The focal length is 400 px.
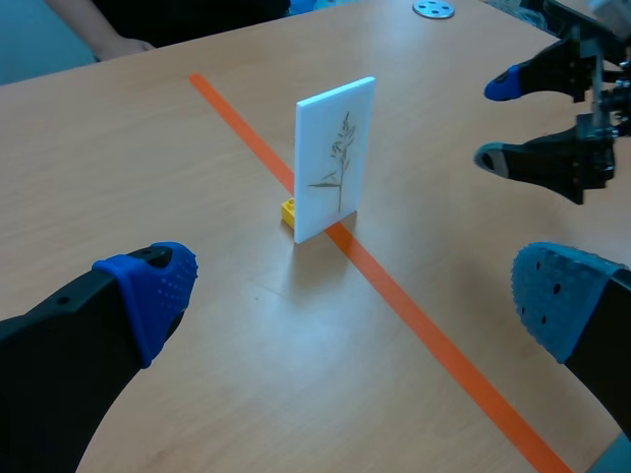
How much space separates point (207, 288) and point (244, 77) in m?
0.333

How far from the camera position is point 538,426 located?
28.4cm

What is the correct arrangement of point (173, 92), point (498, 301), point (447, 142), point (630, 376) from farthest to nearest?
point (173, 92) → point (447, 142) → point (498, 301) → point (630, 376)

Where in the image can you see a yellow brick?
(288, 211)

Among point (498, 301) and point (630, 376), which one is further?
point (498, 301)

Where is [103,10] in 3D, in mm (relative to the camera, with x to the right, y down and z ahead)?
(-414, -441, 786)

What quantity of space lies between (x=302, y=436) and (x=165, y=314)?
21.3 centimetres

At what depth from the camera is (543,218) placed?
415mm

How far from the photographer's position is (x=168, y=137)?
1.523 feet

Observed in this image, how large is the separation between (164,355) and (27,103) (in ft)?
1.287

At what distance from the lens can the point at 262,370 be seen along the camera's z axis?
0.302 m

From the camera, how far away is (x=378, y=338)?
12.68 inches

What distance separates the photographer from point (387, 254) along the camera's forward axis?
375 mm

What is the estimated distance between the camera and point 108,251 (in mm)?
363

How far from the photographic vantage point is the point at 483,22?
702mm

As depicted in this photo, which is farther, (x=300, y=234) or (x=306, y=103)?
(x=300, y=234)

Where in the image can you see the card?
(335, 158)

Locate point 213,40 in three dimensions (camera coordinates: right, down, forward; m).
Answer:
(-0.155, -0.298, 0.609)

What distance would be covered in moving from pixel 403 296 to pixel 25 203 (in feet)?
1.224
